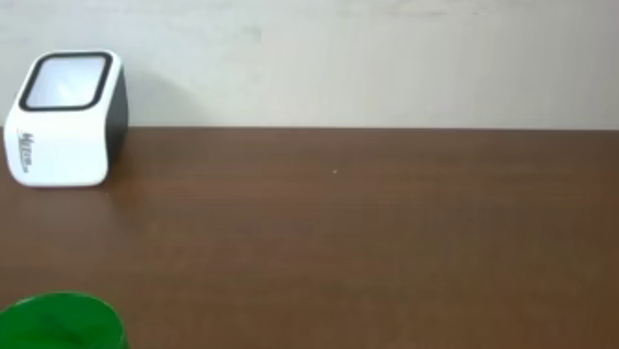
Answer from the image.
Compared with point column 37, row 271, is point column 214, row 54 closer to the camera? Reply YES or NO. NO
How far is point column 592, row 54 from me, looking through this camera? roughly 23.3 inches
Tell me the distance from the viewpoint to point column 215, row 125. roughly 25.2 inches
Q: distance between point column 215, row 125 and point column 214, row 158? roughly 3.2 inches
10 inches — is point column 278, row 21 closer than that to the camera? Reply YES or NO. NO
